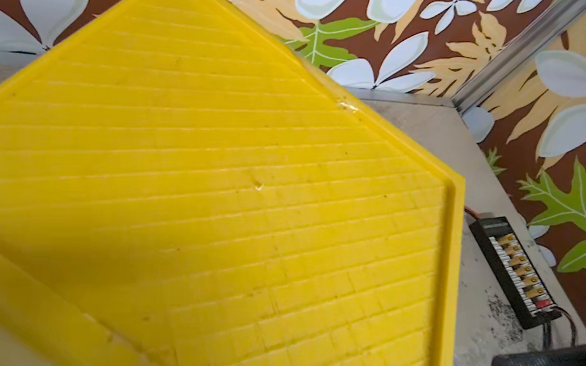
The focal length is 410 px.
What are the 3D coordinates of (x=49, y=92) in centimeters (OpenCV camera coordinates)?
(-9.1, -3.1, 14.4)

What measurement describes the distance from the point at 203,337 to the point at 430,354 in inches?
3.81

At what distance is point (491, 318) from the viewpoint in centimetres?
55.4

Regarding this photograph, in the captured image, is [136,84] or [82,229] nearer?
[82,229]

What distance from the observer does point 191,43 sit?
196 millimetres

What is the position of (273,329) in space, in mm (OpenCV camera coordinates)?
(-8, 48, 147)

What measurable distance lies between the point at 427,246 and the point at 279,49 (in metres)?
0.121

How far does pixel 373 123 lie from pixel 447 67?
581mm

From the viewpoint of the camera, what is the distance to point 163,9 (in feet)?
0.644

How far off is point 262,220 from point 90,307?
0.237ft

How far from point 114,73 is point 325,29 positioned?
0.442 m

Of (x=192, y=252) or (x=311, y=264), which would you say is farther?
(x=311, y=264)

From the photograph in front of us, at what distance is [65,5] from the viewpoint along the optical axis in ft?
1.303

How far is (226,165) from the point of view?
17.2 cm

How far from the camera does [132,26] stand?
7.14 inches

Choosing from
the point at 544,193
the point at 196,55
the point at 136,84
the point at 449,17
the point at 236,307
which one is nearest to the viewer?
the point at 236,307

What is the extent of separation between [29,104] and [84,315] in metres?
0.075

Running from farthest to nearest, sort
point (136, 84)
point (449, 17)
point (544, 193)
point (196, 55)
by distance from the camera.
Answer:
point (544, 193) → point (449, 17) → point (196, 55) → point (136, 84)

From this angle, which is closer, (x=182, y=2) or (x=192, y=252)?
(x=192, y=252)

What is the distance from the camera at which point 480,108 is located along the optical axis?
0.847 meters

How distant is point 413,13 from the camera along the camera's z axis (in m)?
0.604

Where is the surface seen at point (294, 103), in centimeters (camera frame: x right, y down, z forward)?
(0.0, -3.8, 21.4)

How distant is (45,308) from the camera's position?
0.358 ft
